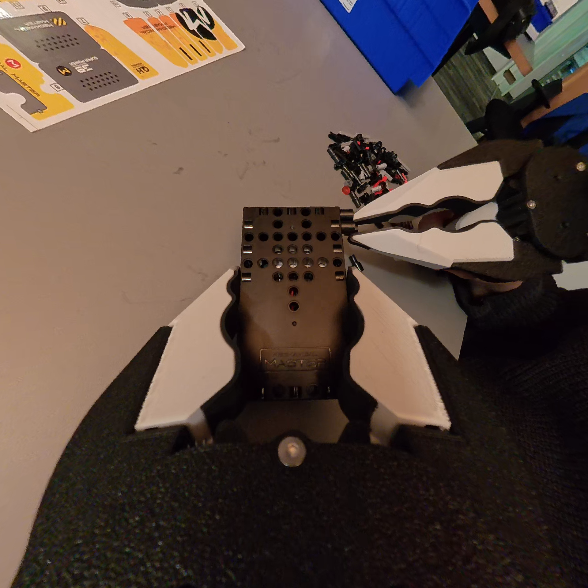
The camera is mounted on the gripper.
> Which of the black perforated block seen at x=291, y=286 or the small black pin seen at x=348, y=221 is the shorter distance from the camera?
It's the black perforated block.
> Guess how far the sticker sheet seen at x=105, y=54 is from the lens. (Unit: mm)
Looks like 152 mm.
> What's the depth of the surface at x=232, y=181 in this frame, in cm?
Its depth is about 17.3 cm.
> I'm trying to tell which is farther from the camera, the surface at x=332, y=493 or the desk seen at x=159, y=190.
The desk seen at x=159, y=190, by depth.
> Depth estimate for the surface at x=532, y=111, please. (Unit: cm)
It's 181.8 cm away.
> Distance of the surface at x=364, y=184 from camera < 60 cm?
yes
